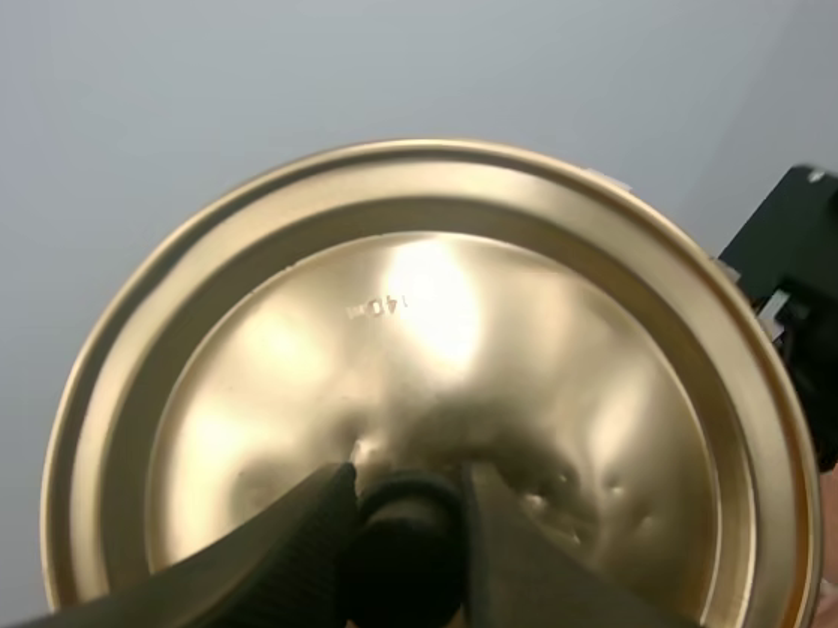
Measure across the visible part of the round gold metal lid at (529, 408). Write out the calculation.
Physical size ≈ 15.9 cm
Edge pixels: (84, 349), (808, 445)
Apparent size = √((808 − 84)² + (445 − 349)²) = 730 px
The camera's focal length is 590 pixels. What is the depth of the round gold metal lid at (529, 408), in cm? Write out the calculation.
Depth = focal length × physical size ÷ apparent size = 590 × 15.9 ÷ 730 = 12.9 cm
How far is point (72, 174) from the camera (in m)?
0.337
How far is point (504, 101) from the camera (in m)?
0.407
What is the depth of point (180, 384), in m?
0.138
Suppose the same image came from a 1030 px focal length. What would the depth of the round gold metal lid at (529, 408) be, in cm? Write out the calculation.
Depth = focal length × physical size ÷ apparent size = 1030 × 15.9 ÷ 730 = 22.4 cm
